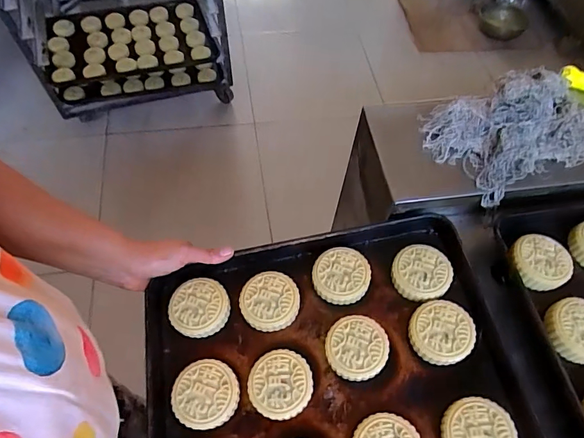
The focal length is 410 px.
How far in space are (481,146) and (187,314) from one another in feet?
1.48

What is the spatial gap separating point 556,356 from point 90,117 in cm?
171.7

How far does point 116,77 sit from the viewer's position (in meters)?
1.53

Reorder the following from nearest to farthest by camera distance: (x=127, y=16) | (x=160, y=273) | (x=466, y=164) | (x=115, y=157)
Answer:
(x=160, y=273)
(x=466, y=164)
(x=127, y=16)
(x=115, y=157)

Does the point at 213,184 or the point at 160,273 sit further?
the point at 213,184

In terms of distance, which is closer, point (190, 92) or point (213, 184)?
point (190, 92)

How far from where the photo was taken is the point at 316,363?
48.6cm

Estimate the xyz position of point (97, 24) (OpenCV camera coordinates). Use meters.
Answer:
(-0.719, -0.721, 1.571)

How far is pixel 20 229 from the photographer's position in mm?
408

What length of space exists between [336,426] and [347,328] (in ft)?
0.34

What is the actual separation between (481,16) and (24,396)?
2.81 m

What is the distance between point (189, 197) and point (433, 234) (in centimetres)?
149.0

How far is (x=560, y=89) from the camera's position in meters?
0.57

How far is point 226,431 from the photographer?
457 millimetres

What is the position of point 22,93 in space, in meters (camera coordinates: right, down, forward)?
(-1.044, -0.486, 1.655)

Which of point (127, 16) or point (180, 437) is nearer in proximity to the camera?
point (180, 437)

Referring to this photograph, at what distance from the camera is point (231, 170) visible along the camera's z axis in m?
1.86

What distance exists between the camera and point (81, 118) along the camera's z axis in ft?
5.45

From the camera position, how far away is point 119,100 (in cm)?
159.7

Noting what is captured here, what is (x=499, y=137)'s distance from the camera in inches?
22.06

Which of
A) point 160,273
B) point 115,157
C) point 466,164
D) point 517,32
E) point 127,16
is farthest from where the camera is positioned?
point 517,32

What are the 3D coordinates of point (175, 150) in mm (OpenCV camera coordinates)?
(-497, -295, 1802)

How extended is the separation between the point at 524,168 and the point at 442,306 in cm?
22.8
